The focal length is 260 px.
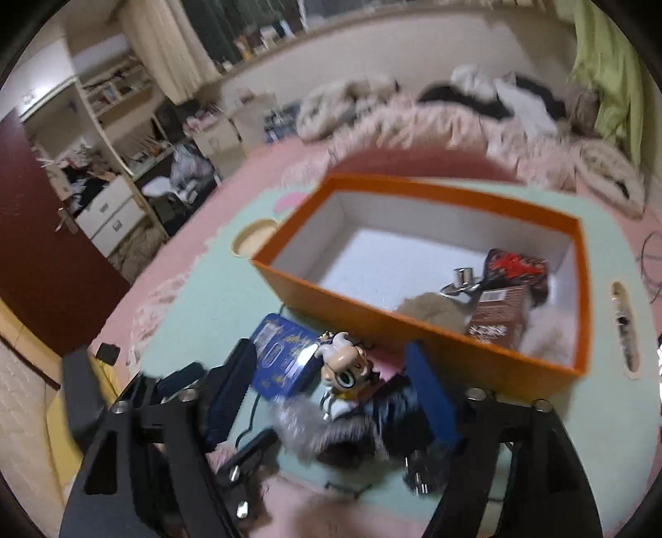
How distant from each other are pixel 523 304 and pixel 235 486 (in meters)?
0.244

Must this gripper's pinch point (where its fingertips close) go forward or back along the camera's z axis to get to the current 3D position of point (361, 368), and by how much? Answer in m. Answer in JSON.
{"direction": "forward", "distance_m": 0.034}

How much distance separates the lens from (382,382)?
0.172m

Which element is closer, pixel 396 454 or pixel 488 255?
pixel 396 454

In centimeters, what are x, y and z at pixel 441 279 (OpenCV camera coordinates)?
(10.0, 0.2, 21.4)

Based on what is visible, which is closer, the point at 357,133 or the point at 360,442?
the point at 360,442

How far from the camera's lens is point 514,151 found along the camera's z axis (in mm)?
448

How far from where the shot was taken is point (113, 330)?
652 millimetres

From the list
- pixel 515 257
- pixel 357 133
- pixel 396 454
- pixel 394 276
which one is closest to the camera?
pixel 396 454

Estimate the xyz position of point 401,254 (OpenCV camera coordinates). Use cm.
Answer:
(7.2, -2.3, 24.8)

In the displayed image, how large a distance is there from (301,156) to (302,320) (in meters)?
0.952

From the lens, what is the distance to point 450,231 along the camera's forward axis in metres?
0.225

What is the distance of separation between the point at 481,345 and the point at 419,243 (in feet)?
0.538

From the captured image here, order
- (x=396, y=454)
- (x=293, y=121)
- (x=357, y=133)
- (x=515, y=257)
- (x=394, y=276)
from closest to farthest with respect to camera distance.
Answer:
(x=396, y=454) → (x=515, y=257) → (x=394, y=276) → (x=357, y=133) → (x=293, y=121)

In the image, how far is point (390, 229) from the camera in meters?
0.270

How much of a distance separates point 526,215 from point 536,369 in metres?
0.138

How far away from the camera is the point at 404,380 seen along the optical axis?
0.130 m

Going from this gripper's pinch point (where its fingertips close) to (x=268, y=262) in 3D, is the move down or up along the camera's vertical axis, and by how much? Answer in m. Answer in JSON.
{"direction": "up", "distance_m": 0.050}

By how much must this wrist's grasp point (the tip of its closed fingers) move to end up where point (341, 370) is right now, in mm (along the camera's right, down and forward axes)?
(6, 24, 29)

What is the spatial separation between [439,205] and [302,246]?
140mm

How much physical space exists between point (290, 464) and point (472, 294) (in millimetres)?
196

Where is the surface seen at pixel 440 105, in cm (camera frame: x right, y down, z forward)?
(28.7, -44.5, 50.1)

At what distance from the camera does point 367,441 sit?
0.395 feet

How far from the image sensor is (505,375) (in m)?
0.109

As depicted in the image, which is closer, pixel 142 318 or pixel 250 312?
pixel 250 312

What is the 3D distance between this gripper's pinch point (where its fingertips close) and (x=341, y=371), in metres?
0.040

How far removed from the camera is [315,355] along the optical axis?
18.4 cm
